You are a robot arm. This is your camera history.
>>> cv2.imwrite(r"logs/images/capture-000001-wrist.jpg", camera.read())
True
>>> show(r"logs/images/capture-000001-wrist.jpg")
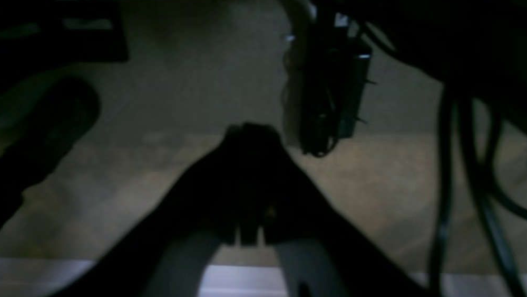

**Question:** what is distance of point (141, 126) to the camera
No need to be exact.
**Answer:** 25 inches

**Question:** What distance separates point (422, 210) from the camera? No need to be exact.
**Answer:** 32 inches

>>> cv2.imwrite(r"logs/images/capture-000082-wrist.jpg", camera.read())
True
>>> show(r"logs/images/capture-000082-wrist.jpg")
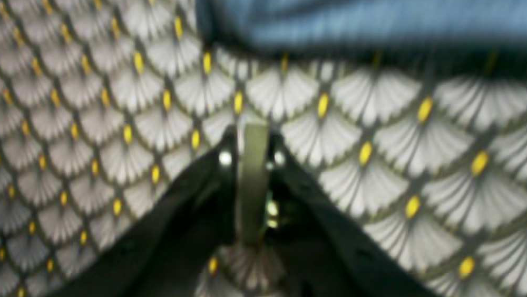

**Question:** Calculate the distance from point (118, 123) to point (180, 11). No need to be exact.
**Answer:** 3 inches

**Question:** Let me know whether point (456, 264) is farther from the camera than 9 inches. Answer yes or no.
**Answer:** No

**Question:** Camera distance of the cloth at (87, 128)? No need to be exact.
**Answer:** 6 inches

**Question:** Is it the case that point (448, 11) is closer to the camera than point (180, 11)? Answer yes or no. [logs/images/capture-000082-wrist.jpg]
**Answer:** Yes

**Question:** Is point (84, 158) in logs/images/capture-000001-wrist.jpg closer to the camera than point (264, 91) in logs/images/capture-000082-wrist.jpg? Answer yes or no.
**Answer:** No

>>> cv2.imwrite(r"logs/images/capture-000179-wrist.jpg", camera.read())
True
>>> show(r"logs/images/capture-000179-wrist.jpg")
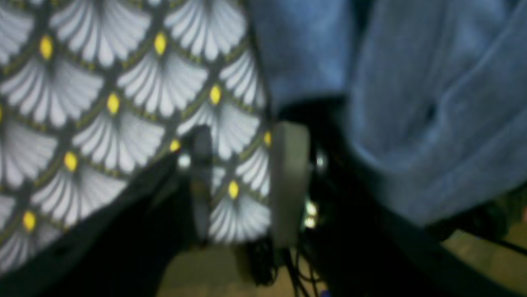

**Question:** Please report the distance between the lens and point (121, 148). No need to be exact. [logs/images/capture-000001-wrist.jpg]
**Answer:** 26 inches

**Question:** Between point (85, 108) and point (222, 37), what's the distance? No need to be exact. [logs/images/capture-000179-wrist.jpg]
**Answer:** 2 inches

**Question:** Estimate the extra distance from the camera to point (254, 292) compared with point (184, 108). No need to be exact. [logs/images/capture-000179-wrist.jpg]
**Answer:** 35 inches

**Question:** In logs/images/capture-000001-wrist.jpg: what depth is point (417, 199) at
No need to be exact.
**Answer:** 31 inches

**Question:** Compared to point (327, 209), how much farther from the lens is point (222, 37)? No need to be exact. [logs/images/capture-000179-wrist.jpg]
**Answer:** 1 inch

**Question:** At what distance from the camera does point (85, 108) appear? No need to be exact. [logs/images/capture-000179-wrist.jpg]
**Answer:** 4 inches

